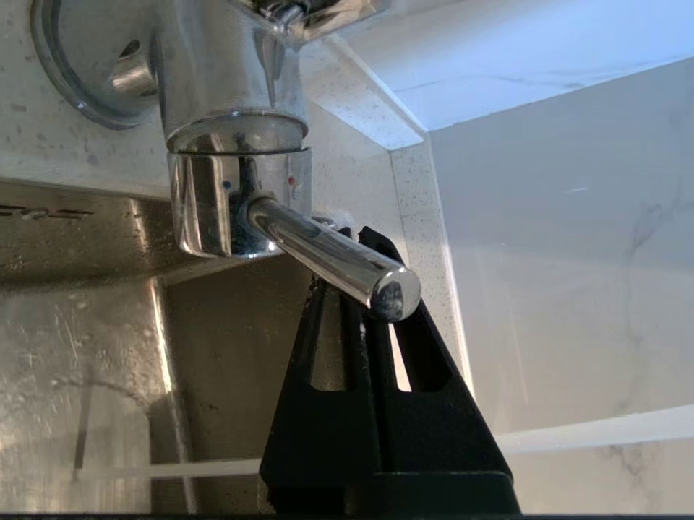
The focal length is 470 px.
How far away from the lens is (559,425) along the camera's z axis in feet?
1.715

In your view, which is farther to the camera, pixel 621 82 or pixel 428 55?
pixel 621 82

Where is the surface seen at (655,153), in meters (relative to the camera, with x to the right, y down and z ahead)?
(0.308, -0.107, 0.492)

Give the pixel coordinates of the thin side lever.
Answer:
(332,261)

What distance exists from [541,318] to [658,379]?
4.88 inches

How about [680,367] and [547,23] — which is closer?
[547,23]

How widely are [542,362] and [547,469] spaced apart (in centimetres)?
12.0

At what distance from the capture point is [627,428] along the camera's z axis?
0.502 metres

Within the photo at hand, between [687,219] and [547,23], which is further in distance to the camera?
[687,219]

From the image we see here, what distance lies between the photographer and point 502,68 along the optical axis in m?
0.420

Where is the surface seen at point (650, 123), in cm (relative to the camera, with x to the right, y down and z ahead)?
(30.4, -13.8, 49.3)

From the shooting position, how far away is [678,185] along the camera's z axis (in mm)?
487

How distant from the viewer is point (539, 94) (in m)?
0.508

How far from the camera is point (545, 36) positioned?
0.373 meters

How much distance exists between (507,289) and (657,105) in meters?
0.235

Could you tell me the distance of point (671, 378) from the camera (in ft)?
1.609

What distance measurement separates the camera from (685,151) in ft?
1.589

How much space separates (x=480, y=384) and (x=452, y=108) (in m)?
0.309
